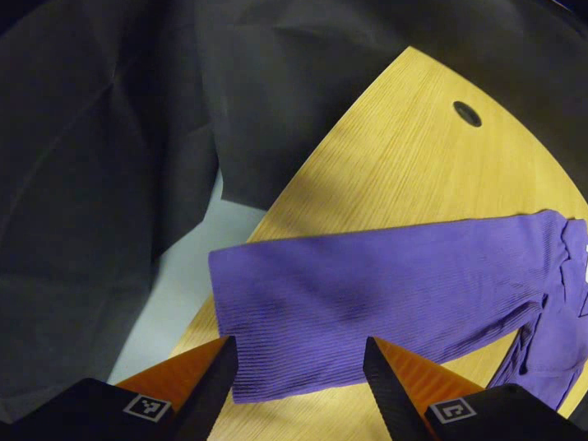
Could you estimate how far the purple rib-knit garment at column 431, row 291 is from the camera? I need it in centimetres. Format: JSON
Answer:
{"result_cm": 20.7}
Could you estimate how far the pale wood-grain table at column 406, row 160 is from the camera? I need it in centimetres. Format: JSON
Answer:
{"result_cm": 25.0}
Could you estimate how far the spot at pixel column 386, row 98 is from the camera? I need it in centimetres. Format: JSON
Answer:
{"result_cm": 27.7}
